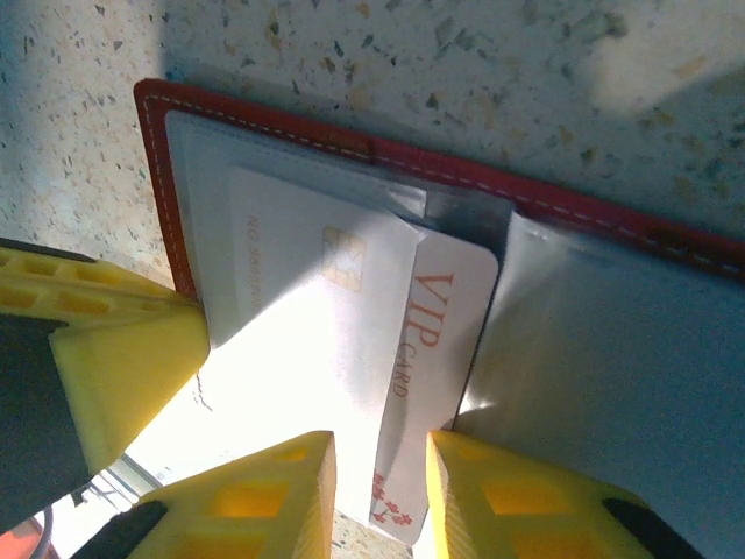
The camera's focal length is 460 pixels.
Prompt: If the pinkish-white VIP card at 448,337 should be pushed toward the white chip card at 303,303, do the fingers go on its right or left side in the camera image?
Response: right

Prompt: If x increases rightward in the image, is the image x of the white chip card at 303,303 minus the image x of the pinkish-white VIP card at 448,337 negative or positive?
Response: negative

